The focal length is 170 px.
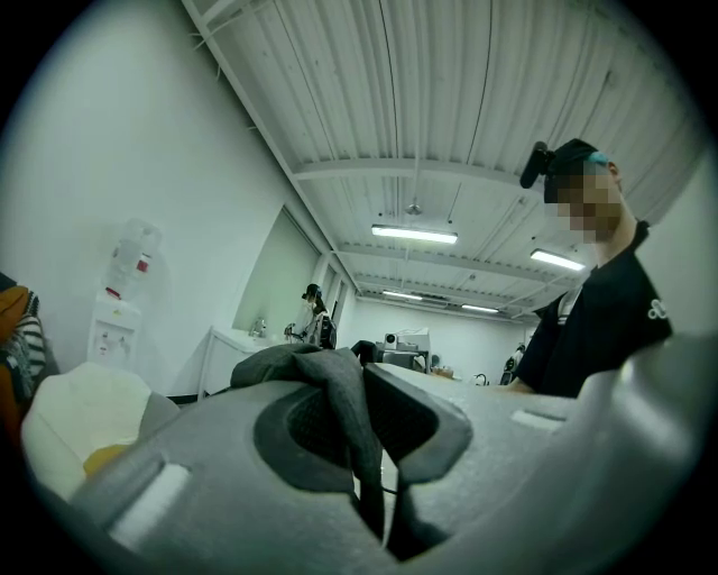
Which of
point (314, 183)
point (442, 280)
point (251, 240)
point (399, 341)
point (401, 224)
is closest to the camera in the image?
point (399, 341)

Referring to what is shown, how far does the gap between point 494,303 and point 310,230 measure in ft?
15.922

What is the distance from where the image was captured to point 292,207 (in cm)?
218.2

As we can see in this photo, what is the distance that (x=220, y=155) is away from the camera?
103.0 centimetres

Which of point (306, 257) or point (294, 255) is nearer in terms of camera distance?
point (294, 255)

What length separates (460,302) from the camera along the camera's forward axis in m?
4.402

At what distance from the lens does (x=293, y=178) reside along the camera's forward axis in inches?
71.85

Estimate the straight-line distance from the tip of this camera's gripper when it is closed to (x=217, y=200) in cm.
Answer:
180.7

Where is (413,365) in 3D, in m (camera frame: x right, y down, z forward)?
(0.083, 0.124, 0.234)

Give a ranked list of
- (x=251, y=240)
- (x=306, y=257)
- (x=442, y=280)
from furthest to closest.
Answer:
(x=442, y=280) → (x=306, y=257) → (x=251, y=240)

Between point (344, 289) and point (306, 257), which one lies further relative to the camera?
point (344, 289)

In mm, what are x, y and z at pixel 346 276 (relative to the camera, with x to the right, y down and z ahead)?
(-333, -183, 4493)

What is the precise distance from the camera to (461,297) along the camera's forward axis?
403.0 centimetres

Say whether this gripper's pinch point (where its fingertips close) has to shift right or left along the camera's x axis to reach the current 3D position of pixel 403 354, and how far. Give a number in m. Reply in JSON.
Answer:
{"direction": "right", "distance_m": 0.055}

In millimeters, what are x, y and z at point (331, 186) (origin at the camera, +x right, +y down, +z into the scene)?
(-369, -1319, 2114)

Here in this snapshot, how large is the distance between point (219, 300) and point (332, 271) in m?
2.969

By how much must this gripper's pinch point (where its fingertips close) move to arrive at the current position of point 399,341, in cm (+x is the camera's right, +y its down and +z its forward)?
(6.7, 5.2, 18.3)

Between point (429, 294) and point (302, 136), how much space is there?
444.0 cm

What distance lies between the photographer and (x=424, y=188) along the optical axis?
70.48 inches

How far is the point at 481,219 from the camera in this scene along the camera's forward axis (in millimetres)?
1940

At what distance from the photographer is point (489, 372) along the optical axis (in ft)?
12.835

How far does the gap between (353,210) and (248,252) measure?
1612 mm

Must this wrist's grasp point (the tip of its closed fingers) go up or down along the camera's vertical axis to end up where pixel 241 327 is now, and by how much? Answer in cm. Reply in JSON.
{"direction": "down", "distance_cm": 47.3}

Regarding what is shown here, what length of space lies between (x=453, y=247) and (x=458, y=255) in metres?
0.285

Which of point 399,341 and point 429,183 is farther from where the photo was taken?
point 429,183

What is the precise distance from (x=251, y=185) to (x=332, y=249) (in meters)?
2.147

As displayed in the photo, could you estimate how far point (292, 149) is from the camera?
5.319 feet
